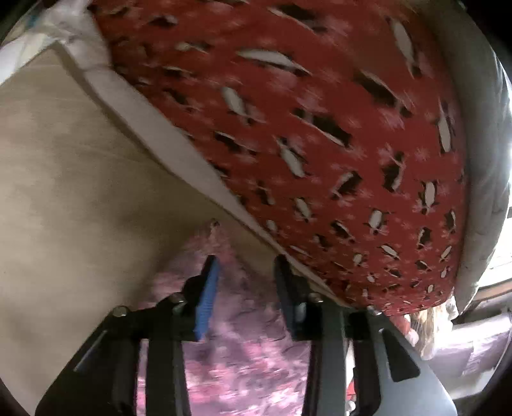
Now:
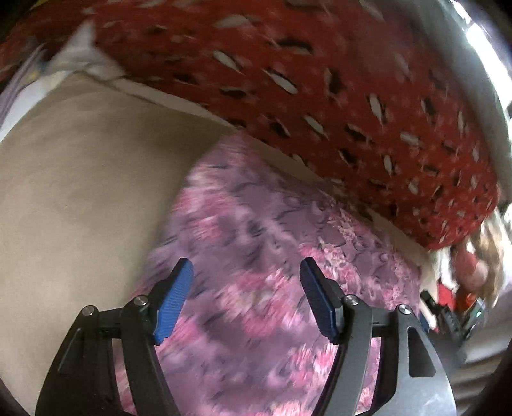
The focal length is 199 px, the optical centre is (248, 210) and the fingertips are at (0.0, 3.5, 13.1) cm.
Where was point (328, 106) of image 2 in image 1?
[328, 201]
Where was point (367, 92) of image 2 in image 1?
[375, 206]
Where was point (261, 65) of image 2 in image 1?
[277, 131]
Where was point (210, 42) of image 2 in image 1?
[224, 71]
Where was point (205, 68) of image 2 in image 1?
[206, 99]
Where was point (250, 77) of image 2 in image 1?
[257, 136]
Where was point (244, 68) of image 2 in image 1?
[253, 122]
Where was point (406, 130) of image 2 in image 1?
[391, 244]
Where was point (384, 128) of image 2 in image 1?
[371, 236]
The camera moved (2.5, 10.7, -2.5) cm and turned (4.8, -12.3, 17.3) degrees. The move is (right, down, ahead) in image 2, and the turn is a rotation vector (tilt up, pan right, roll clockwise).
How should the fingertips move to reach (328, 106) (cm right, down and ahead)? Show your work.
Match in image 1: (328, 201)
Lens distortion: too large to triangulate
Depth by eye ≈ 21.4 cm
Right of the camera ≈ 10.3 cm
Down from the camera ≈ -13.4 cm
Offset = (right, down, depth) − fingertips = (10.3, -13.4, 21.4) − (0.0, 3.5, 13.1) = (10.3, -16.9, 8.3) cm
Would closing now pinch that exact spot? no
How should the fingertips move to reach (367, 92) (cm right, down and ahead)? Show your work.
Match in image 1: (375, 206)
Lens distortion: too large to triangulate
Depth by eye ≈ 17.8 cm
Right of the camera ≈ 14.4 cm
Down from the camera ≈ -14.3 cm
Offset = (right, down, depth) − fingertips = (14.4, -14.3, 17.8) − (0.0, 3.5, 13.1) = (14.4, -17.8, 4.7) cm
Would closing now pinch that exact spot? no
